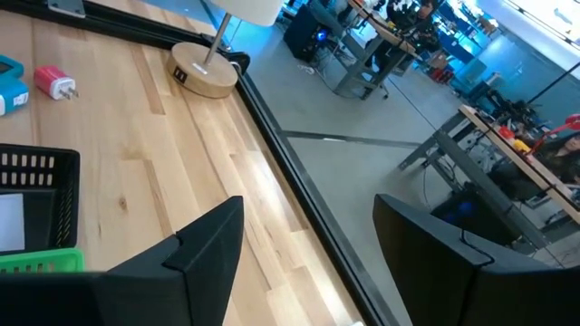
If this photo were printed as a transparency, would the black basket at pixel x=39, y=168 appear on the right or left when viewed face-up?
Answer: left
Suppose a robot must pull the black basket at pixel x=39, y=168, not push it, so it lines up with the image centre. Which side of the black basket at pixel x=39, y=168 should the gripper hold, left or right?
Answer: right
